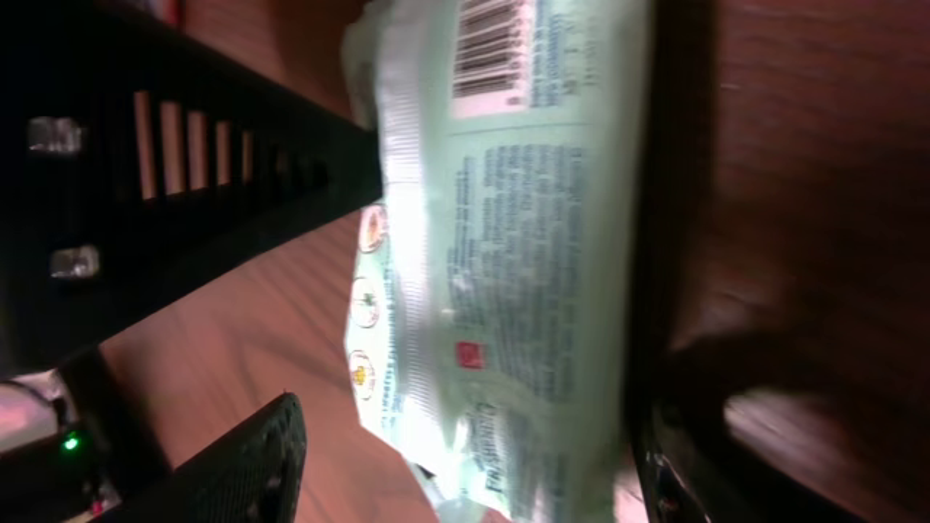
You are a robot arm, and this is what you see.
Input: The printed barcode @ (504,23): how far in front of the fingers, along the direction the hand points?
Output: 11 mm.
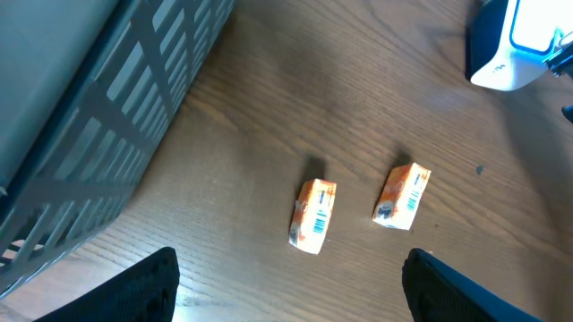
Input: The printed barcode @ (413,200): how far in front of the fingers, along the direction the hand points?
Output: 204 mm.
